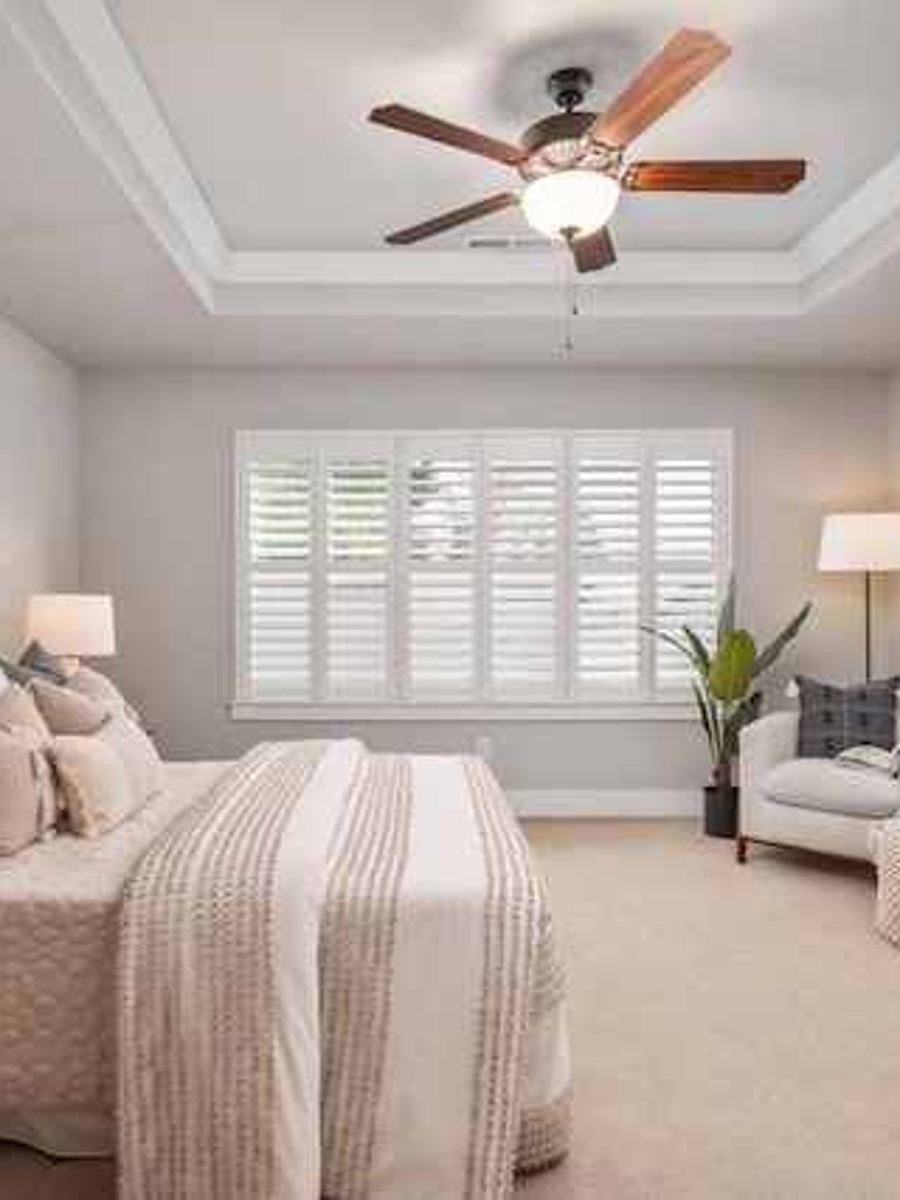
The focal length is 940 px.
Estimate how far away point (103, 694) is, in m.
3.59
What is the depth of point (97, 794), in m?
2.48
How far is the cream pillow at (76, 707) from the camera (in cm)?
293.0
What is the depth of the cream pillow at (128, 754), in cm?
281.9
